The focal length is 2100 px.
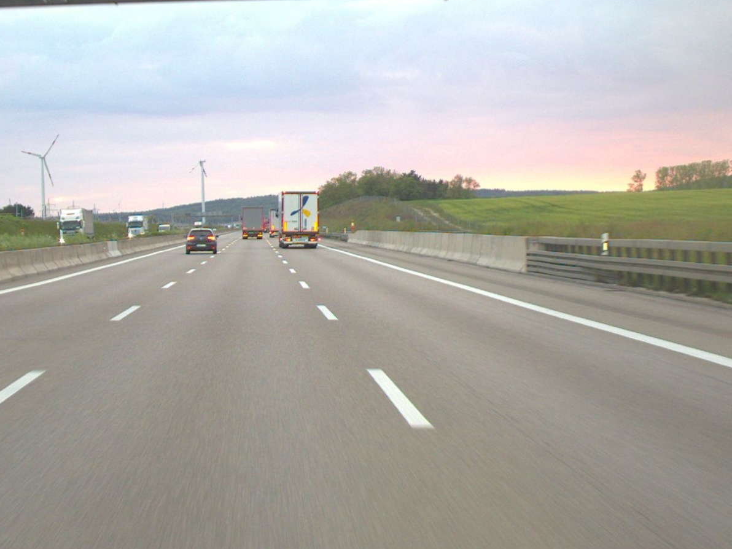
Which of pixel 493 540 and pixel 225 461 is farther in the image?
pixel 225 461

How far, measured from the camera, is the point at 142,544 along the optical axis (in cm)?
1085

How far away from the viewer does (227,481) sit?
13.6 metres

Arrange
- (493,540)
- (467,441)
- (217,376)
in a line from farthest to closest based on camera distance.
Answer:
1. (217,376)
2. (467,441)
3. (493,540)

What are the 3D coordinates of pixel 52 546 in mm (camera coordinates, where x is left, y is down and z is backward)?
(1591, 1370, -10646)

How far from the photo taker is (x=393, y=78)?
119 ft

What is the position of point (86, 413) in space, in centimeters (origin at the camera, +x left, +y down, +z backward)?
(246, 122, -1852)

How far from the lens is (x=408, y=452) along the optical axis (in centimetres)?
1535

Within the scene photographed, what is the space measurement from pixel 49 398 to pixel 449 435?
5.18 m

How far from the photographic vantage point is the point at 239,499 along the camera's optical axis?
41.5 ft

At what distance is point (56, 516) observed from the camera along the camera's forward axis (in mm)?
11830

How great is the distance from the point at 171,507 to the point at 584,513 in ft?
7.83

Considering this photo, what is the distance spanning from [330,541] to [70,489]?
2609 millimetres

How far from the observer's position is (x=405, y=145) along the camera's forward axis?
36.3 m

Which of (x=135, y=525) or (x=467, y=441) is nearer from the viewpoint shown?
(x=135, y=525)

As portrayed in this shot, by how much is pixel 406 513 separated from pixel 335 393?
8.59 meters

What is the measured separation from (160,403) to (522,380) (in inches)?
191

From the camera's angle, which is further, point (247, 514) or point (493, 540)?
point (247, 514)

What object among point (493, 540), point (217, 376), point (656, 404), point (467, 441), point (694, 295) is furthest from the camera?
point (694, 295)

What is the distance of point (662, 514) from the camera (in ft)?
39.4

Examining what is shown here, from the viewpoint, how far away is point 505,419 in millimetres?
18039

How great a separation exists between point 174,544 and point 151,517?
1016 millimetres

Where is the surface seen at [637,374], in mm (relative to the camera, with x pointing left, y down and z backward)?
(-3037, 1110, -23762)
